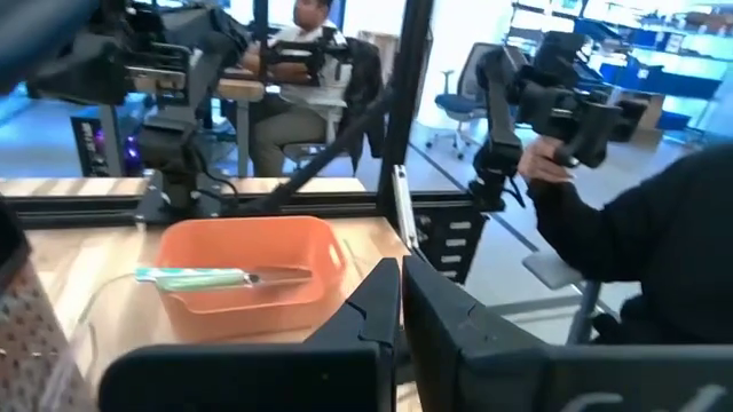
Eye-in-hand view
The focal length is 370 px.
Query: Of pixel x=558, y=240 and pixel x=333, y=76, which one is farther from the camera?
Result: Pixel x=333, y=76
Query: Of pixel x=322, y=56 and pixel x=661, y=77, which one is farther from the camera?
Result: Pixel x=661, y=77
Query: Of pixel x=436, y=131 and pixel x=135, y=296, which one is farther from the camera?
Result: Pixel x=436, y=131
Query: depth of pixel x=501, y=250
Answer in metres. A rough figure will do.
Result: 2.3m
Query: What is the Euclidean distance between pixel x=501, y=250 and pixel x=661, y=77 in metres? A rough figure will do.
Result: 3.6m
